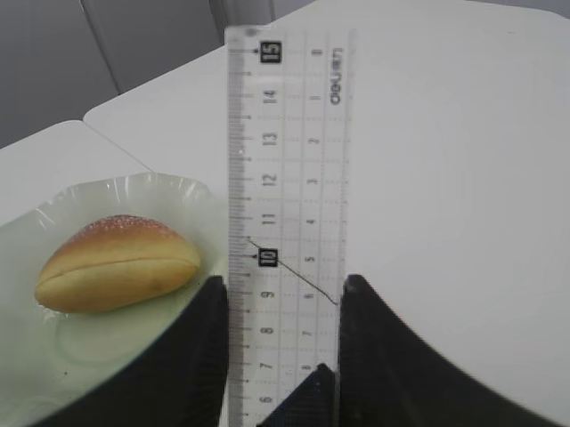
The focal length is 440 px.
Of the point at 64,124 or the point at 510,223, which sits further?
the point at 64,124

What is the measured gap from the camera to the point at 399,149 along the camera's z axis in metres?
0.470

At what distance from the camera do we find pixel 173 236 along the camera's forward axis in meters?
0.339

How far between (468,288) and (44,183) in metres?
0.474

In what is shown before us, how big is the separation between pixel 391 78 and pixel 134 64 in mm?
836

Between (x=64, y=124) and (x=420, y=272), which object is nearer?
(x=420, y=272)

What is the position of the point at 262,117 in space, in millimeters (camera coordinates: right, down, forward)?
(-6, -20, 112)

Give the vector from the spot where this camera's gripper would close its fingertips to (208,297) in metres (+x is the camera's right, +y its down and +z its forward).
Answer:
(-0.017, -0.002, -0.019)

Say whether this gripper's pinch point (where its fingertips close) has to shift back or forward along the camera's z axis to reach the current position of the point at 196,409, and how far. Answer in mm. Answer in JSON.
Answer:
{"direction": "back", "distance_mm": 53}

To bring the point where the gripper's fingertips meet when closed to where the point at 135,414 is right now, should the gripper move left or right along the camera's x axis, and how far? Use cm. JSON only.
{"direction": "left", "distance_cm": 2.0}

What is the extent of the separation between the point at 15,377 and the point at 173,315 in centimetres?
11.5

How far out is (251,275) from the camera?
0.382 feet

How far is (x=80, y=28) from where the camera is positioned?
1.020 metres

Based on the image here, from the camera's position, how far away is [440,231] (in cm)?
36.9

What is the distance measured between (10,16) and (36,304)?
799 mm

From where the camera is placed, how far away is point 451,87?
1.815 ft

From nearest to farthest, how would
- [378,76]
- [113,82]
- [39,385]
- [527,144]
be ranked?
[39,385] → [527,144] → [378,76] → [113,82]

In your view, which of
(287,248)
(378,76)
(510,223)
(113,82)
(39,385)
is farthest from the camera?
(113,82)

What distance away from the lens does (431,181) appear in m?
0.422

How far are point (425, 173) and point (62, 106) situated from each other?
3.074ft

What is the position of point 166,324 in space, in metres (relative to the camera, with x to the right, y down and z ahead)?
(-0.092, 0.097, 0.333)

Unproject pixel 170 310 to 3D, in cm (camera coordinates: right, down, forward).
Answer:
(-9.0, 8.9, 34.1)

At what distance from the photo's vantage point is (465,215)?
0.380m

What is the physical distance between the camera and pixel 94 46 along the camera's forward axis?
3.491 ft

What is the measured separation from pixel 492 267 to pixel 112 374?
28.8 centimetres

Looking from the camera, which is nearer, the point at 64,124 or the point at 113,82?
the point at 64,124

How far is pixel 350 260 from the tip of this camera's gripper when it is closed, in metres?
0.248
